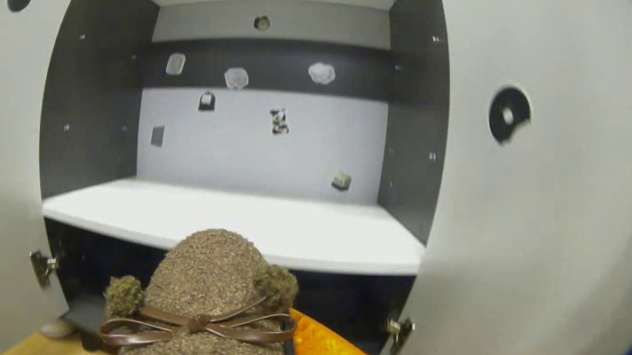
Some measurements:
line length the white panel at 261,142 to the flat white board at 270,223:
24cm
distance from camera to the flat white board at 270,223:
35cm
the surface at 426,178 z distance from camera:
34cm
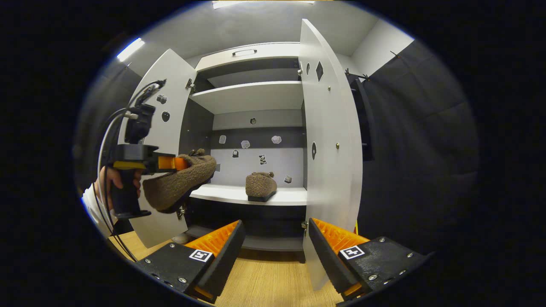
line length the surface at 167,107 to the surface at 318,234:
60cm
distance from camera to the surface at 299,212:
67cm
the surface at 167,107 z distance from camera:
37cm
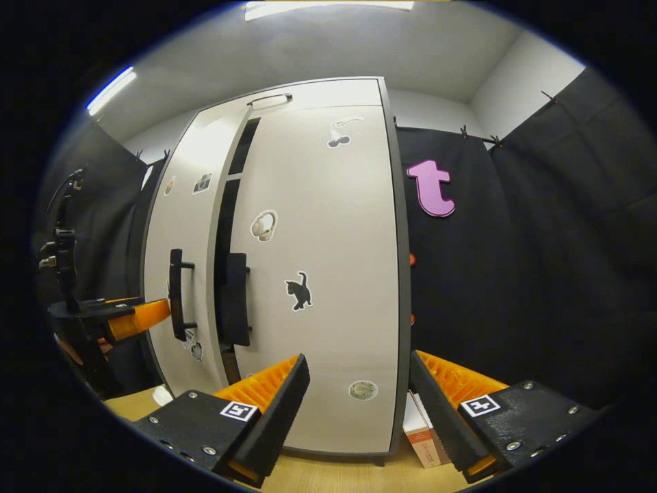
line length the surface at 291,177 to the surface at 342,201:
11cm
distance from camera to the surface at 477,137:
89cm
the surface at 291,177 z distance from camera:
37cm
